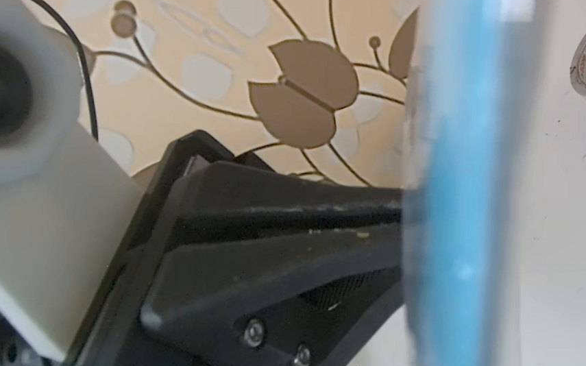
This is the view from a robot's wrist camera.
**Question:** How far would I have to move to get from the spot at (296, 357) to the spot at (135, 133) in a straight line, in mm? Answer in a sentence.
**Answer:** The distance of the spot at (296, 357) from the spot at (135, 133) is about 613 mm.

**Question:** Give me the range from the camera to the spot at (330, 363). (in mm) Answer in a sentence.
**Answer:** The spot at (330, 363) has a depth from the camera of 157 mm.

**Question:** Depth to the spot at (563, 351), please. (in mm) Answer in a sentence.
**Answer:** The spot at (563, 351) has a depth from the camera of 309 mm.

**Question:** closer to camera: the spot at (135, 133) or the spot at (296, 357)? Answer in a sentence.
**Answer:** Between the spot at (296, 357) and the spot at (135, 133), the nearer to the camera turns out to be the spot at (296, 357).

**Question:** I want to know how far the spot at (177, 272) is from the camera. (in mm) Answer in a sentence.
**Answer:** In camera coordinates, the spot at (177, 272) has a depth of 143 mm.

**Question:** The spot at (357, 56) is how far from the camera, in mm? Answer in a sentence.
**Answer:** The range from the camera to the spot at (357, 56) is 700 mm.

**Question:** Would you say the spot at (406, 44) sits under 300 mm away from the camera? Write 1 for yes and 0 for no.
**Answer:** 0

